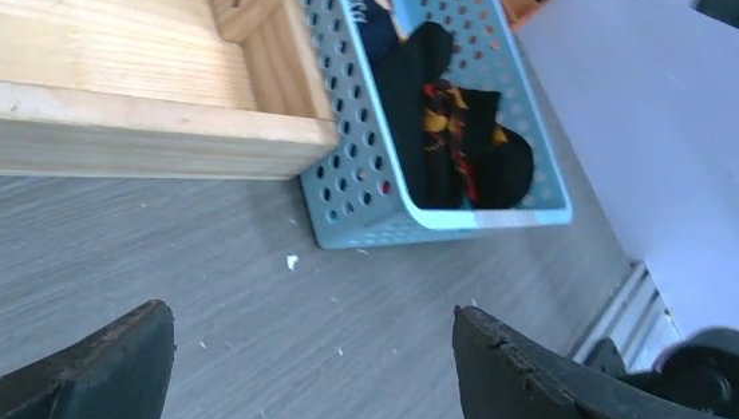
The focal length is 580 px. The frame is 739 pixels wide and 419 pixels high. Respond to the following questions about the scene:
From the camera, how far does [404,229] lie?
36.1 cm

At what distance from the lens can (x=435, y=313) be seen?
433 millimetres

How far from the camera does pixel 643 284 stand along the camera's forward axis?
2.461 feet

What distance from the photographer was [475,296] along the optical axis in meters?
0.48

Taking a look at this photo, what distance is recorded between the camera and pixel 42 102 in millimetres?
219

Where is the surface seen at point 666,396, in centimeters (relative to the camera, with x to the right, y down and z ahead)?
(22.8, 14.5, 45.7)

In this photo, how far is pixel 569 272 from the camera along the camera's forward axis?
619 mm

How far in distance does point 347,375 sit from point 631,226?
1.831ft

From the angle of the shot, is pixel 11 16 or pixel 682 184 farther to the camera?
pixel 682 184

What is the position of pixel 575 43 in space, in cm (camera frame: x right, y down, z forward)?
(25.4, -20.6, 75.8)

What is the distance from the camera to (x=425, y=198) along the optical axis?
1.427ft

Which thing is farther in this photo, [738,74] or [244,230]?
[738,74]

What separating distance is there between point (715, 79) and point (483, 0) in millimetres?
343

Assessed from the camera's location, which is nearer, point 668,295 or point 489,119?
point 489,119

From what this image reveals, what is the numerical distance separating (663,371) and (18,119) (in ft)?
1.55

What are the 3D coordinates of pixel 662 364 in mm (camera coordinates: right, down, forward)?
(233, 125, 474)

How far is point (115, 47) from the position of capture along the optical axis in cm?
31.1

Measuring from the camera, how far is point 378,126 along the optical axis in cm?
32.3

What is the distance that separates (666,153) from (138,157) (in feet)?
2.16

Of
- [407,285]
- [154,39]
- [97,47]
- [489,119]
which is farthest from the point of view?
[489,119]

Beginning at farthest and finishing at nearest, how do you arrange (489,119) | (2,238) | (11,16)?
(489,119) → (11,16) → (2,238)

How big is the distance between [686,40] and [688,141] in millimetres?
114

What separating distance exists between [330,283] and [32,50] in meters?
0.21
